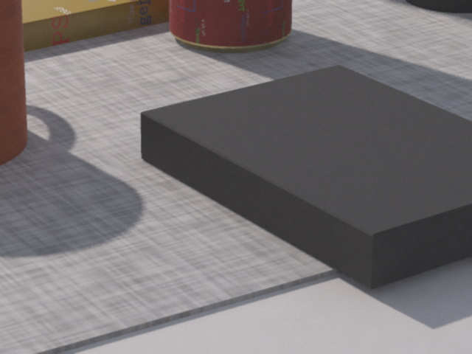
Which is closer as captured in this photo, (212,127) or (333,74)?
(212,127)

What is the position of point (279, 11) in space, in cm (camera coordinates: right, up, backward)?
(2.3, 8.7, -91.9)

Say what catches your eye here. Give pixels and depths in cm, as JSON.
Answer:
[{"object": "box", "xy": [329, 169], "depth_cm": 71.1}]

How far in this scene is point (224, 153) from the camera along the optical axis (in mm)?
727

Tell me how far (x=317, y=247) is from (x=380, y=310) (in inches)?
1.75

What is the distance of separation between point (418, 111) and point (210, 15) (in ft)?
0.570

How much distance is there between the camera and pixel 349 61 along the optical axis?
90.8 cm

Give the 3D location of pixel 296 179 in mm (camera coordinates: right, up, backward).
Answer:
(24, -1, -701)

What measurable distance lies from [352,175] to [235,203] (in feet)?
0.172

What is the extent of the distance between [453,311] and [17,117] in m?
0.233

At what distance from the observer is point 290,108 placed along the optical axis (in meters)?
0.776

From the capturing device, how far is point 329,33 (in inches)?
37.43

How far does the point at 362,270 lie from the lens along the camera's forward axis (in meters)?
0.662

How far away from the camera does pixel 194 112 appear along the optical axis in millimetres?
771

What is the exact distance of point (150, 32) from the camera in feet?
3.119

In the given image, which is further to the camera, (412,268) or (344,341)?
(412,268)

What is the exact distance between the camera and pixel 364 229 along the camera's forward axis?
65.7 centimetres
